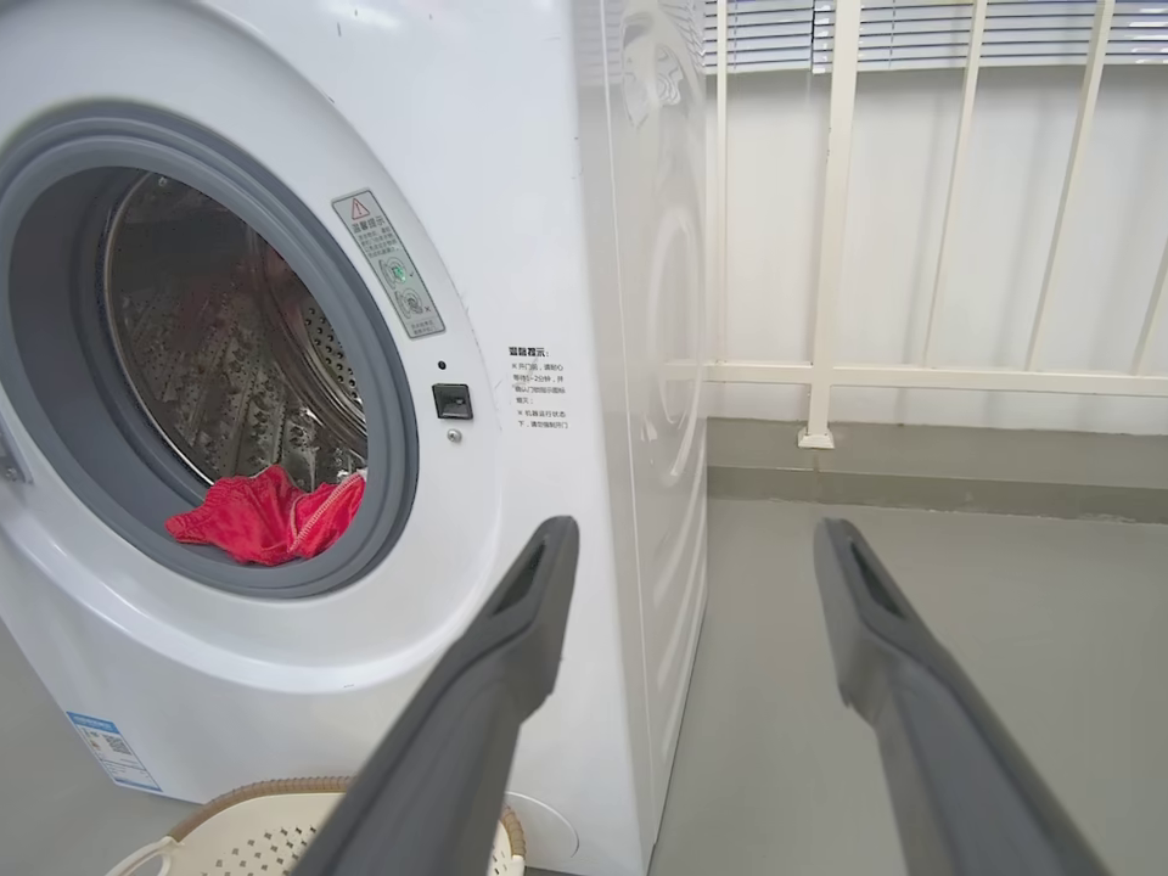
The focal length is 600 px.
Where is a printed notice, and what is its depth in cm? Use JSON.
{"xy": [539, 387], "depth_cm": 32.8}
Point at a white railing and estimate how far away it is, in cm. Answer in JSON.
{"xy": [826, 372], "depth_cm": 126.0}
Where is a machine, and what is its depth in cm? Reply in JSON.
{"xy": [302, 241], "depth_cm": 33.1}
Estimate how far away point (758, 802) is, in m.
0.630
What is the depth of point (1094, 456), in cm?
122.1
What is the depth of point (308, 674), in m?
0.487
